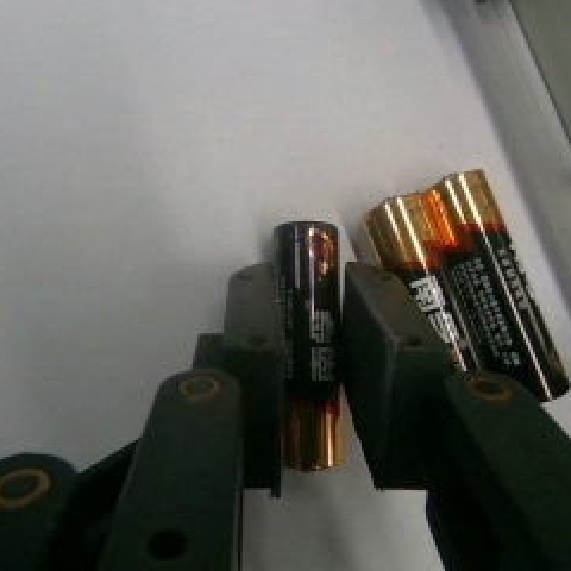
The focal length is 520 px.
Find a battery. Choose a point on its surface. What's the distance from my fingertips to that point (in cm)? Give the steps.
Where the fingertips would meet: pixel (301, 315), depth: about 11.2 cm
Battery: pixel (477, 248), depth: about 10.5 cm
Ahead = object depth - fingertip depth = 10.5 - 11.2 = -0.7 cm
Right of the fingertips: about 3.5 cm
Down from the fingertips: about -1.4 cm
Straight-line distance = sqrt(ahead^2 + right^2 + down^2) = sqrt((-0.7)^2 + 3.5^2 + (-1.4)^2) = 3.8 cm
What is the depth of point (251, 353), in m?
0.077
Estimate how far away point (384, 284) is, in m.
0.104
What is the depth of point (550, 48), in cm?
11.4
